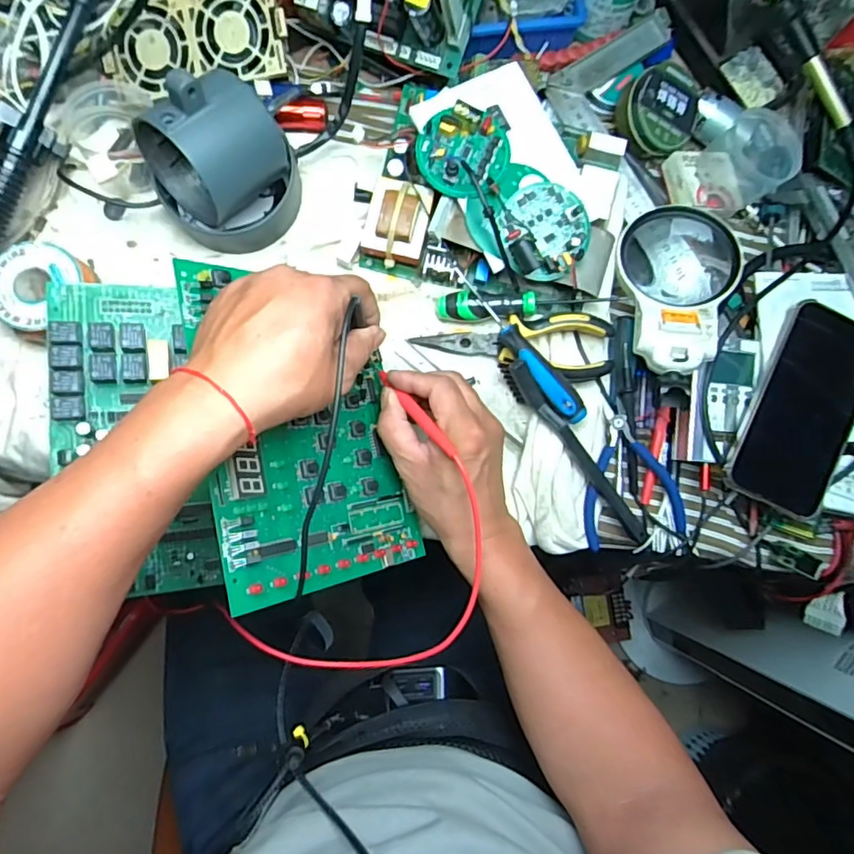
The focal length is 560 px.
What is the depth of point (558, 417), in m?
0.424
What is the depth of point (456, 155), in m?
0.413
